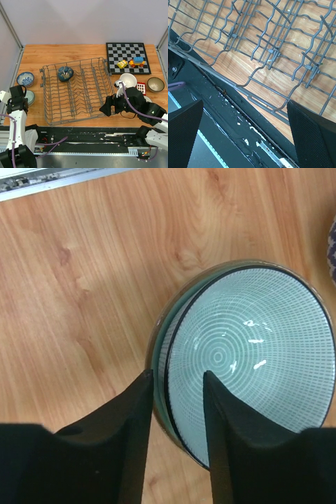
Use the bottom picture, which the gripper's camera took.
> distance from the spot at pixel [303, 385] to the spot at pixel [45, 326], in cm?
My estimate is 16.8 centimeters.
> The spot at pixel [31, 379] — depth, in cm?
Somewhere near 20.2 centimeters.
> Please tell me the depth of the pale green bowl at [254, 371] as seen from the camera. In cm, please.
I'd say 19.2 centimeters.
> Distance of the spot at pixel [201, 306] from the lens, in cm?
The camera is 17.0 centimeters from the spot at pixel [201, 306].
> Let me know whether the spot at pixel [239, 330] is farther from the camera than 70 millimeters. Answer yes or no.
Yes.
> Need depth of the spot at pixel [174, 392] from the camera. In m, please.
The spot at pixel [174, 392] sits about 0.165 meters away.
